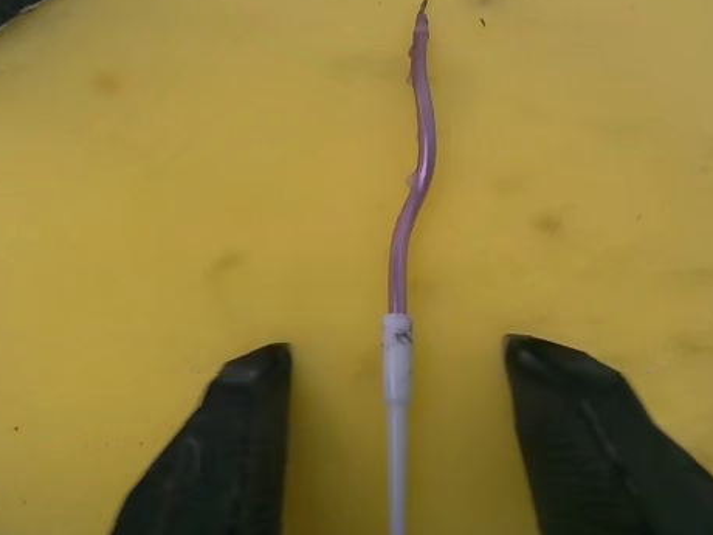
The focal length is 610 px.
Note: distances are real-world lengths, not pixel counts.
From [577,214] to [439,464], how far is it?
58 millimetres

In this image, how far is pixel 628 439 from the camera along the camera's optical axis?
0.067m

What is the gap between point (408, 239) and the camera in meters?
0.114

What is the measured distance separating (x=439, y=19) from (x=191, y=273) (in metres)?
0.086

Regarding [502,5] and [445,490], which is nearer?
[445,490]

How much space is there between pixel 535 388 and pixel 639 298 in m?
0.043

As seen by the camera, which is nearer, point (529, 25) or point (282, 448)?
point (282, 448)

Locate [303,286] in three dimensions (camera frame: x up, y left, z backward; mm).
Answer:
(-3, 10, -109)

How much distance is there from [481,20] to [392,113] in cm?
3.8

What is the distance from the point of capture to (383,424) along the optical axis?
98 millimetres

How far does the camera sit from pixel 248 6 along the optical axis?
0.144 m

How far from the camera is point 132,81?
13.1cm

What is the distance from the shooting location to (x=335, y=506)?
91 mm

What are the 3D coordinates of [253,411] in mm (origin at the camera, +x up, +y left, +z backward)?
(-18, 13, -72)

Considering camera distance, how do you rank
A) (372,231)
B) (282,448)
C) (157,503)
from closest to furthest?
1. (157,503)
2. (282,448)
3. (372,231)

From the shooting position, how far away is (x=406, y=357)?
10.2cm

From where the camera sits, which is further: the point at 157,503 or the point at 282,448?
the point at 282,448

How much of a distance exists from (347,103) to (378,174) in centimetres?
2.0

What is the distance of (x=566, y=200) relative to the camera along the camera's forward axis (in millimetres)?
122

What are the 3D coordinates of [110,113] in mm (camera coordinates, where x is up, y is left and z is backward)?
(32, 52, -127)

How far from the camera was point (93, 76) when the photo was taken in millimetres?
132

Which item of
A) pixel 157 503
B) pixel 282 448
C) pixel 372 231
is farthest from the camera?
pixel 372 231
